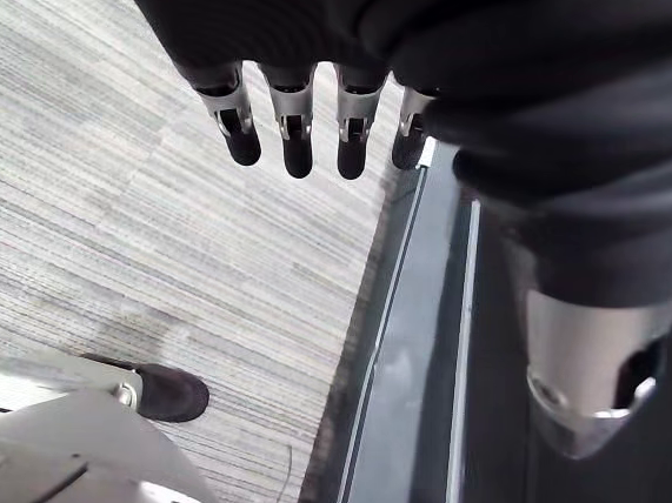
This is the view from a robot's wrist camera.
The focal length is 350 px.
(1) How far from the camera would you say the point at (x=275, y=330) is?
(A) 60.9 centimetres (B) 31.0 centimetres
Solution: A
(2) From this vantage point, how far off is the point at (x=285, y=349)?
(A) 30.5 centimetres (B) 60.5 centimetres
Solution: B
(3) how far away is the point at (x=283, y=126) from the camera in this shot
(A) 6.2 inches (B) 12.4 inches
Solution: A
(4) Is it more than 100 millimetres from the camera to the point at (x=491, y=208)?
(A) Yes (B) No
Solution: B
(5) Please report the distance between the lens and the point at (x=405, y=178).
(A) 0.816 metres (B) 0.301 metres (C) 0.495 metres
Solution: A
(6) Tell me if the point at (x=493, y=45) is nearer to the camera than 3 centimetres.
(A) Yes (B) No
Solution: B
